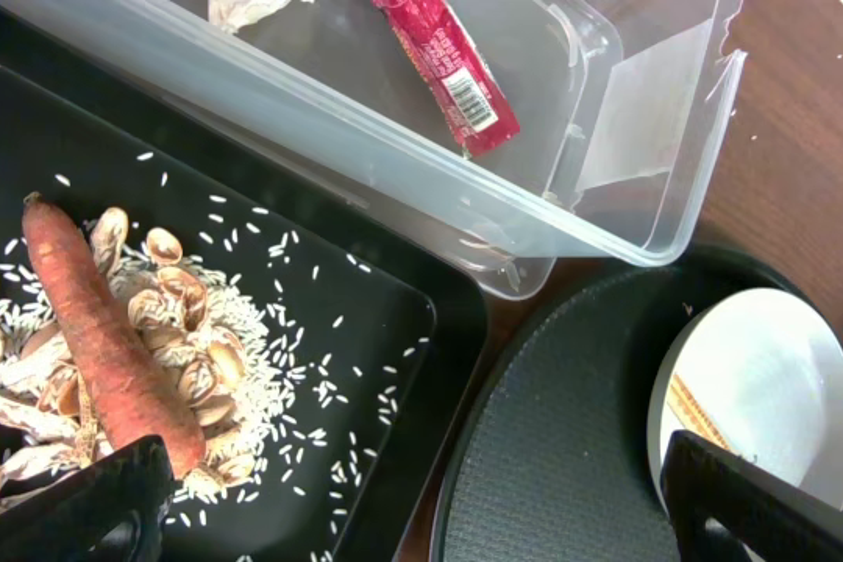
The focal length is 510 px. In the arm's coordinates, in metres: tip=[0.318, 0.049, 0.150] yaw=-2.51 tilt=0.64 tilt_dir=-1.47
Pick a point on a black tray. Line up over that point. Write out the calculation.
Black tray: pixel (389, 297)
Spot straight below the gripper: (301, 378)
Offset right in the picture ≈ 0.044 m
Offset up in the picture ≈ 0.040 m
Picture right, in the arm's axes = (cos(yaw), sin(yaw)) = (cos(-2.51), sin(-2.51)) = (-0.807, -0.590)
Picture up, in the arm's axes = (-sin(yaw), cos(yaw)) = (0.590, -0.807)
Move = offset right × picture right + offset up × picture up = 0.044 × (-0.807, -0.590) + 0.040 × (0.590, -0.807) = (-0.012, -0.058) m
New position = tip + move = (0.318, 0.049) + (-0.012, -0.058) = (0.306, -0.009) m
Length of the move = √((-0.012)² + (-0.058)²) = 0.059 m
Lined up before moving (within 0.02 m)? 0.059 ≥ 0.02, so no
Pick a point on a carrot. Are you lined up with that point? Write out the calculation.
Carrot: pixel (108, 337)
Spot straight below the gripper: (301, 378)
Offset right in the picture ≈ -0.077 m
Offset up in the picture ≈ 0.019 m
Picture right, in the arm's axes = (cos(yaw), sin(yaw)) = (cos(-2.51), sin(-2.51)) = (-0.807, -0.590)
Picture up, in the arm's axes = (-sin(yaw), cos(yaw)) = (0.590, -0.807)
Move = offset right × picture right + offset up × picture up = -0.077 × (-0.807, -0.590) + 0.019 × (0.590, -0.807) = (0.073, 0.030) m
New position = tip + move = (0.318, 0.049) + (0.073, 0.030) = (0.391, 0.079) m
Length of the move = √(0.073² + 0.030²) = 0.079 m
Lined up (within 0.02 m)? 0.079 ≥ 0.02, so no
